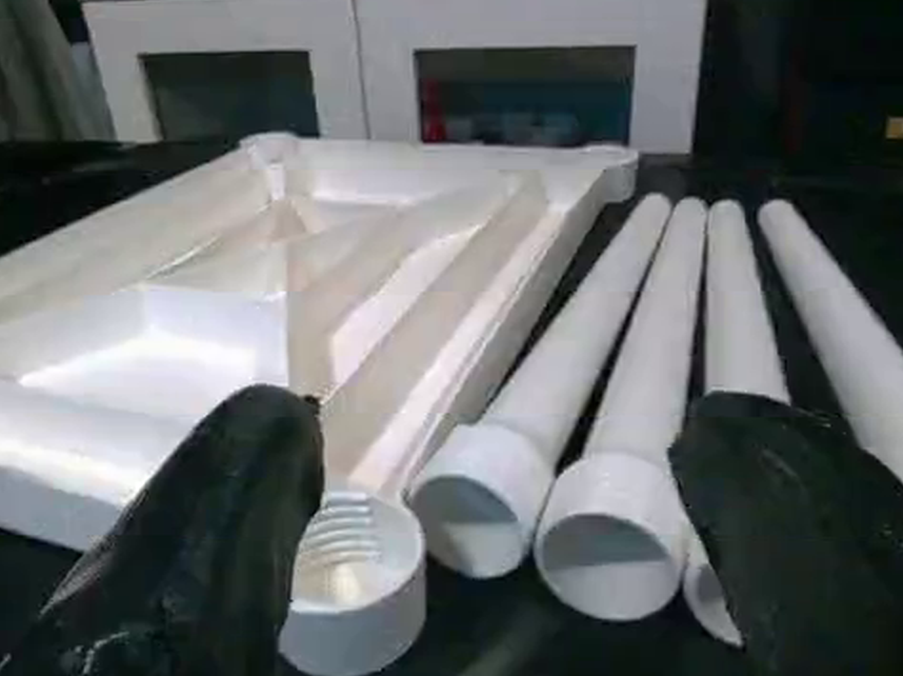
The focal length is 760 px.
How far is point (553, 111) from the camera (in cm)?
103.0
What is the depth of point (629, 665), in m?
0.242
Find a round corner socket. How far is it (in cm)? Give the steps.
Position in the image: (477, 497)
Opposite edges: (446, 564), (512, 433)
Size in the image = √((512 - 446)² + (564 - 433)²) = 147 px
Real size ≈ 5.8 cm
Depth = focal length × real size / size in the image = 760 × 5.8 / 147 = 30.0 cm
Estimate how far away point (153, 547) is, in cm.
6.5
